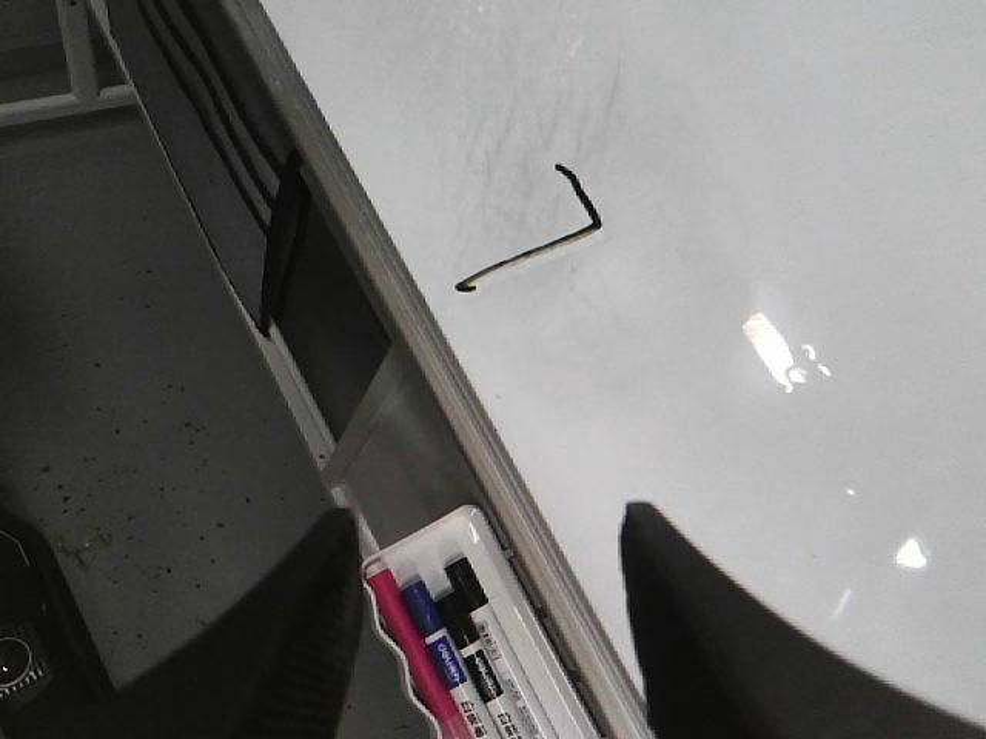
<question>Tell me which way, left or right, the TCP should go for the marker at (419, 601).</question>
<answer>Confirmed: left.</answer>
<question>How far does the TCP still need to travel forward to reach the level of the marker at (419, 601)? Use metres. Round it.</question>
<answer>Estimated 0.27 metres.</answer>
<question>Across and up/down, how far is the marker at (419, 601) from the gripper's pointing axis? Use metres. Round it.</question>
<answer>Move the gripper 0.04 metres to the left and 0.23 metres down.</answer>
